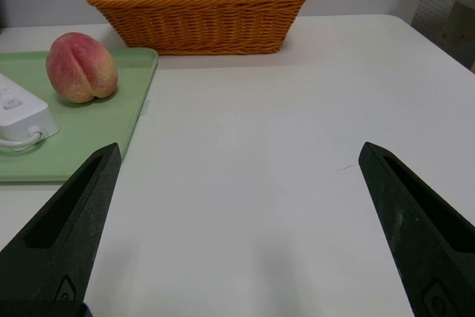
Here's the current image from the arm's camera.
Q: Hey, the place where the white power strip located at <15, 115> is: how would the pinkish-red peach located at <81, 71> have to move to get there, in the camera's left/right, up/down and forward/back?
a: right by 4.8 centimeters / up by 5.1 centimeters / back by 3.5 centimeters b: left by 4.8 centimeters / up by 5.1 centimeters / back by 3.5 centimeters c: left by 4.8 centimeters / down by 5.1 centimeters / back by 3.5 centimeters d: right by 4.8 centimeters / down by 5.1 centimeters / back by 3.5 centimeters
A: c: left by 4.8 centimeters / down by 5.1 centimeters / back by 3.5 centimeters
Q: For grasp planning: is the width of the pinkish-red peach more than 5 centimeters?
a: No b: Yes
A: b: Yes
